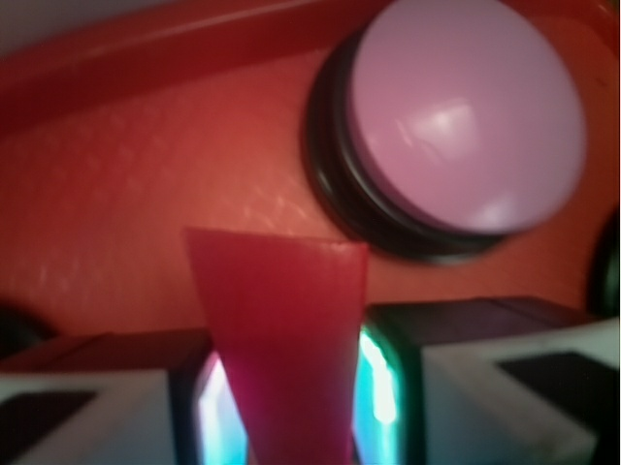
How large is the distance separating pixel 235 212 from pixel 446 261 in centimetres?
7.3

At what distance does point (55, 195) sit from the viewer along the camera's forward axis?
0.10 meters

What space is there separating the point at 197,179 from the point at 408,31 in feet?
0.25

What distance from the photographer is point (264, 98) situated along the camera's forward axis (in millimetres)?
109

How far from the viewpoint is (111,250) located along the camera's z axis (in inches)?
3.97

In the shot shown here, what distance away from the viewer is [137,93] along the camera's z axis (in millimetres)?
103

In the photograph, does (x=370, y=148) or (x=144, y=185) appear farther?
(x=144, y=185)

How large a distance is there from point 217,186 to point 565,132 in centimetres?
10.5

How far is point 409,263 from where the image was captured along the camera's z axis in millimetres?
112

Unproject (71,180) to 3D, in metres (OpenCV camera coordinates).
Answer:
(-0.073, -0.018, 0.100)

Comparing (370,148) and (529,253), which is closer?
(370,148)

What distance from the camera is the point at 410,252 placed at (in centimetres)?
10.1

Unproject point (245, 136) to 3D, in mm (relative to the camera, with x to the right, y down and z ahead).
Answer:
(-17, -34, 107)

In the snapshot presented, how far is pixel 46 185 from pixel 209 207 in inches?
2.12

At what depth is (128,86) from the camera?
10.1 cm

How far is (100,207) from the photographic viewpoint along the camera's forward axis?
0.10 m

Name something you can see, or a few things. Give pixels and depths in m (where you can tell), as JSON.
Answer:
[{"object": "pink button", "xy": [466, 120], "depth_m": 0.080}, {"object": "wedge", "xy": [286, 329]}]
